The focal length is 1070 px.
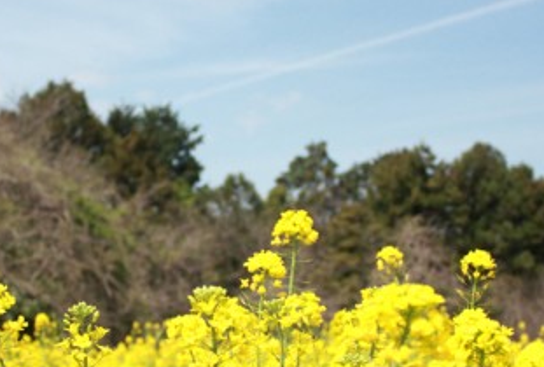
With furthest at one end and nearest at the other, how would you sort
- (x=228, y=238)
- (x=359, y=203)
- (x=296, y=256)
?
(x=359, y=203), (x=228, y=238), (x=296, y=256)

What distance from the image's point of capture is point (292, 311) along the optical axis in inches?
110

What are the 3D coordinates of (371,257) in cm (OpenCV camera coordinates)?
(206, 154, 2204)

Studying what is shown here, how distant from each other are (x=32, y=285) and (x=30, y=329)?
149cm

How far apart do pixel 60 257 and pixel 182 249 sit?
346 centimetres

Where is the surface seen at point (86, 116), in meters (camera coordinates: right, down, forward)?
(-5.31, -1.92, 30.48)

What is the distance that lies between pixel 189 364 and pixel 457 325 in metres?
0.69

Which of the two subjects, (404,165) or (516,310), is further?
(404,165)

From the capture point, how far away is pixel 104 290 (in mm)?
17644

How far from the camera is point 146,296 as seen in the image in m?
17.9

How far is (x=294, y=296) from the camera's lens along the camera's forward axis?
9.72 feet

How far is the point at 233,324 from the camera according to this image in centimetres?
251

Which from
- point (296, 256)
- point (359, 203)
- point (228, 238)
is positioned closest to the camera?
point (296, 256)

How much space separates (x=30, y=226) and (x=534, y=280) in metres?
13.0

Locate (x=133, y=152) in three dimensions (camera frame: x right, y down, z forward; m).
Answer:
(-4.04, -0.89, 31.13)

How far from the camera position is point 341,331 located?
326cm

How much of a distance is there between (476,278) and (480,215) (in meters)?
25.4

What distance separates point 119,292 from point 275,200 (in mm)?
12110

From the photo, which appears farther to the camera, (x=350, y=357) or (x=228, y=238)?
(x=228, y=238)

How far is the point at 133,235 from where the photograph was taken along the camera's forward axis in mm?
19193

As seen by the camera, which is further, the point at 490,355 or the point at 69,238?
the point at 69,238

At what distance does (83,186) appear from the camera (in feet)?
61.6

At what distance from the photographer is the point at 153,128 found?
112ft
